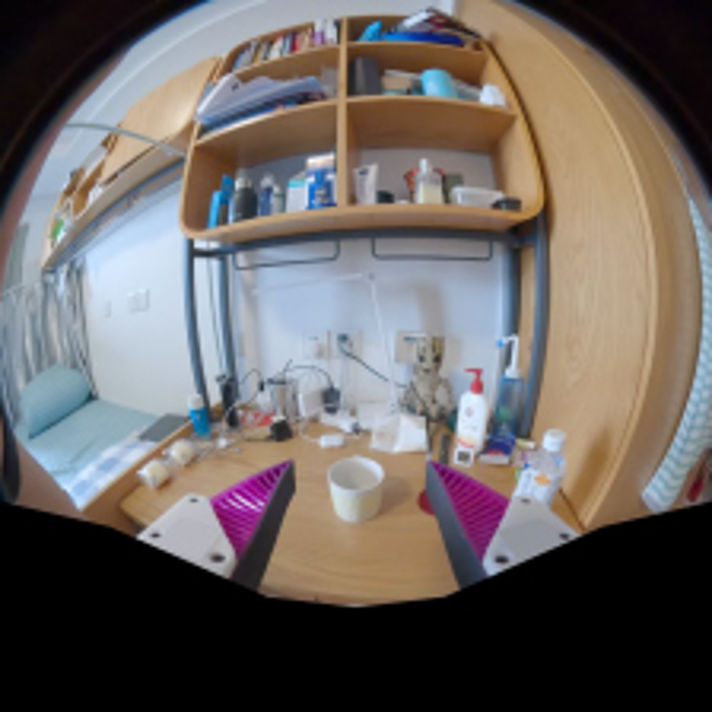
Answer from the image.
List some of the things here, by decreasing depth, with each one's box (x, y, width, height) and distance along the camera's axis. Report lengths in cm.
beige figurine: [404, 337, 51, 86], 66.6 cm
blue bottle: [188, 394, 22, 45], 59.4 cm
blue bottle: [493, 337, 31, 98], 57.6 cm
white plastic container: [455, 369, 34, 98], 55.1 cm
clear plastic bottle: [270, 184, 16, 32], 52.8 cm
blue bottle: [257, 175, 16, 41], 52.7 cm
wooden shelf: [194, 102, 143, 66], 50.3 cm
wooden shelf: [184, 203, 337, 42], 47.6 cm
white cup: [327, 458, 58, 63], 45.5 cm
clear plastic bottle: [413, 159, 32, 44], 43.9 cm
white plastic container: [448, 184, 57, 23], 42.9 cm
clear plastic bottle: [515, 429, 51, 76], 24.5 cm

